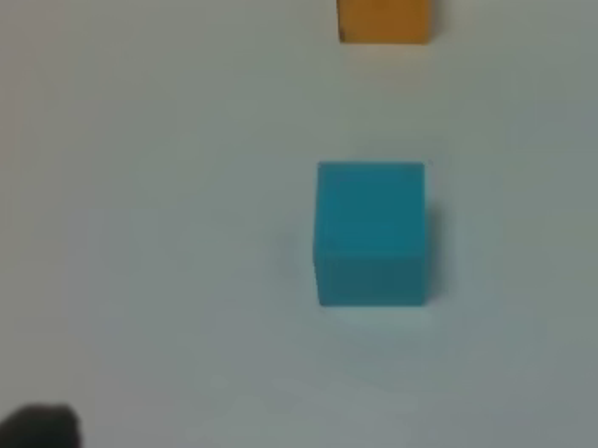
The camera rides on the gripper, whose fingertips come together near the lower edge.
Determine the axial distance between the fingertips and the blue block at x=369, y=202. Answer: Approximately 0.250 m
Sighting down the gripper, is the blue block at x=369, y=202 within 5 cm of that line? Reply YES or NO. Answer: NO
